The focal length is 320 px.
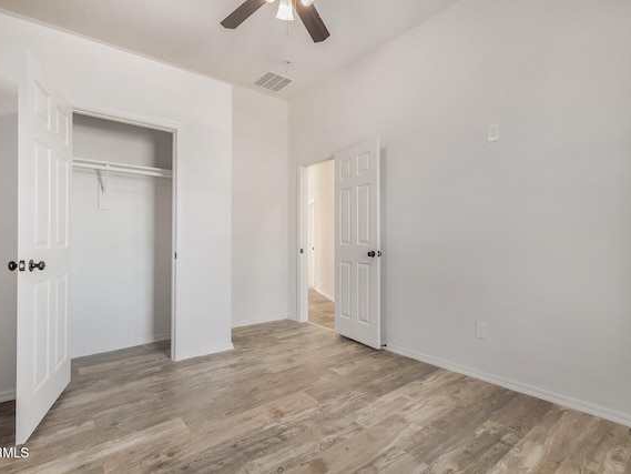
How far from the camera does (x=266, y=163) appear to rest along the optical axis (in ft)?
14.3

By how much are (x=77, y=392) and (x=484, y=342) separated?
300cm

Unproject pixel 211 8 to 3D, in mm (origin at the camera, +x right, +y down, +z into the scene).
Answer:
(-870, -1902, 2662)

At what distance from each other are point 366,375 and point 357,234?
138 centimetres

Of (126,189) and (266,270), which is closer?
(126,189)

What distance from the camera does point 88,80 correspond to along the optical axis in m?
2.47

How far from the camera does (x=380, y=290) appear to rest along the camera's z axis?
3.25 metres

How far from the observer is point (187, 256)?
9.61 feet

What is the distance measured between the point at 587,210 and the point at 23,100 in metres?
3.34

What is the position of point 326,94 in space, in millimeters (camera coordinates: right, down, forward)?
(131, -1725, 3932)

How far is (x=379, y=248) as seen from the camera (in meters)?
3.22

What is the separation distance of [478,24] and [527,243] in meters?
1.74

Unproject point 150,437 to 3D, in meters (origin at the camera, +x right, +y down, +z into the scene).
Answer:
(-0.90, 1.09, 1.72)

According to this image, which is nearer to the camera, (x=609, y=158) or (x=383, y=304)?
(x=609, y=158)

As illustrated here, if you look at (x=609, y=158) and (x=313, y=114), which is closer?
(x=609, y=158)

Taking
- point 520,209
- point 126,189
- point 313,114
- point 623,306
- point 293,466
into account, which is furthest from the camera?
point 313,114

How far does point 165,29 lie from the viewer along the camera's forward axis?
2939mm

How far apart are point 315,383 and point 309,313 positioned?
2358 mm

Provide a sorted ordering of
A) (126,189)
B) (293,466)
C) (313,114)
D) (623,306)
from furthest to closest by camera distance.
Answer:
(313,114) > (126,189) > (623,306) > (293,466)

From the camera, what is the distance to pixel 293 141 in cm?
445

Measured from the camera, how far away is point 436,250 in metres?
2.84

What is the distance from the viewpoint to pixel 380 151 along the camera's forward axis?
130 inches

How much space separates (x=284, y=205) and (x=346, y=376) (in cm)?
260
